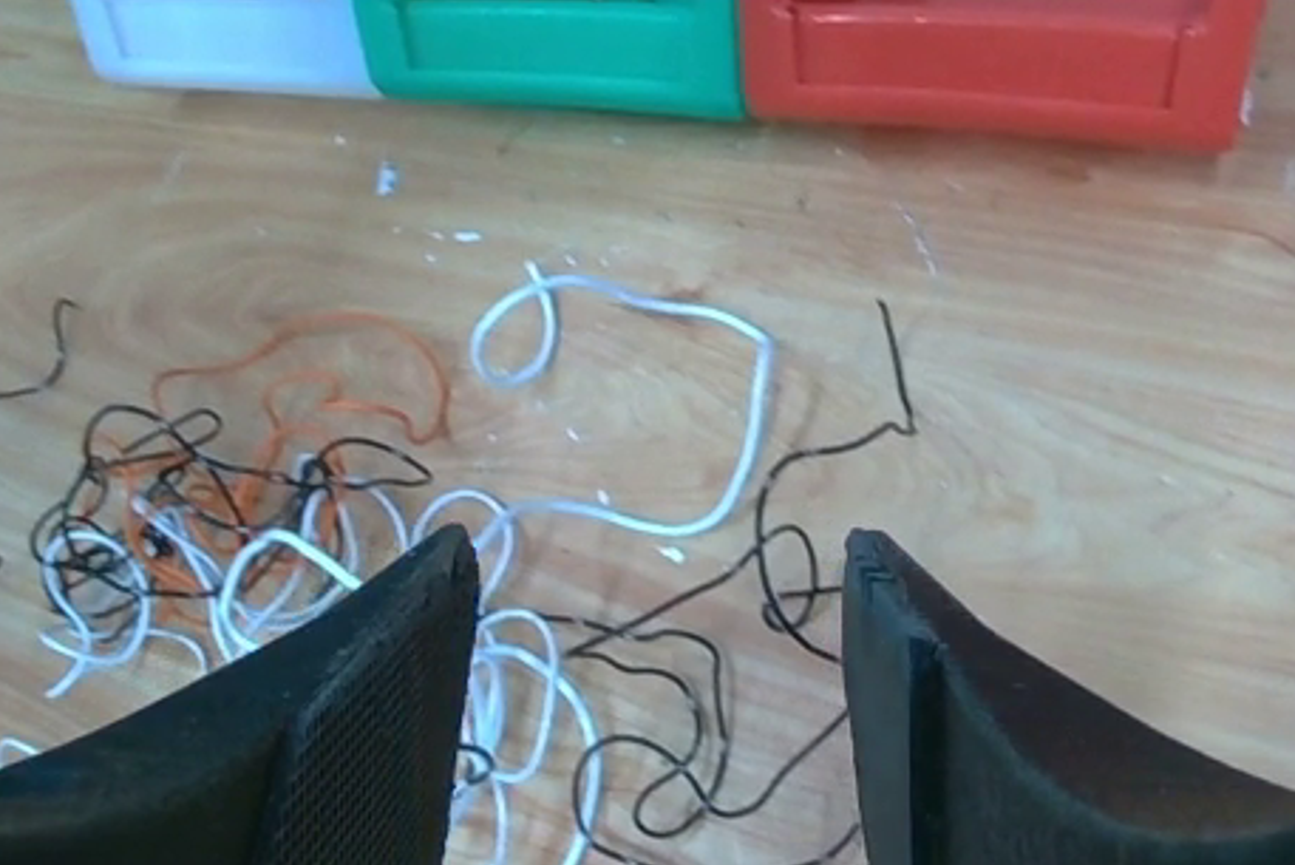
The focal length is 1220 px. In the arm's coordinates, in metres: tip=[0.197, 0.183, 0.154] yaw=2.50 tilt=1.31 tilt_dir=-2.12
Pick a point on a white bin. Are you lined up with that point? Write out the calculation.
White bin: at (208, 21)
Spot straight below the gripper: (899, 744)
Offset right in the image ~ -0.196 m
Offset up in the image ~ 0.226 m
Image right, in the arm's axes = (cos(yaw), sin(yaw)) = (cos(2.50), sin(2.50)) = (-0.801, 0.598)
Image up, in the arm's axes = (-sin(yaw), cos(yaw)) = (-0.598, -0.801)
Move = offset right * image right + offset up * image up = -0.196 * (-0.801, 0.598) + 0.226 * (-0.598, -0.801) = (0.022, -0.298) m
Target = tip + move = (0.197, 0.183) + (0.022, -0.298) = (0.219, -0.115) m
Distance to move = sqrt(0.022**2 + (-0.298)**2) = 0.299 m
Lined up (within 0.02 m)? 0.299 >= 0.02, so no
